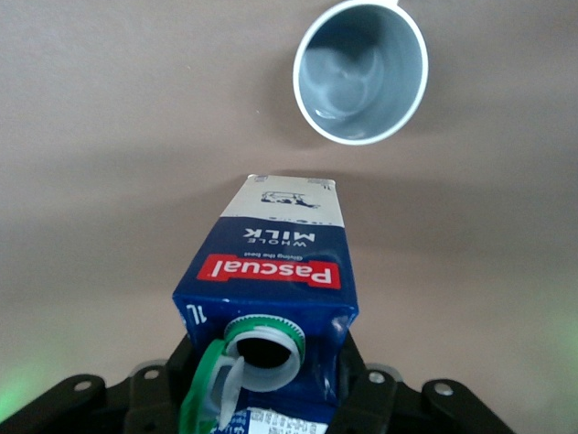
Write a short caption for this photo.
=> Gripper holding a milk carton near a cup
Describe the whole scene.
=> A black gripper holds a blue and white milk carton with its green lid flipped open. Beyond it, a white cup stands on a plain, pale surface. Soft shadows fall across the surface, and there is a faint green glow near the lower edges.
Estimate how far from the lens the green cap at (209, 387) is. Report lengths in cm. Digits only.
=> 11.5
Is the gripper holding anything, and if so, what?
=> The gripper is holding an open blue and white carton of Pascual whole milk.
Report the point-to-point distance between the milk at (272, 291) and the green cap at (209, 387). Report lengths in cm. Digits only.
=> 4.0
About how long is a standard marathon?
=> About 42 kilometres (26 miles)
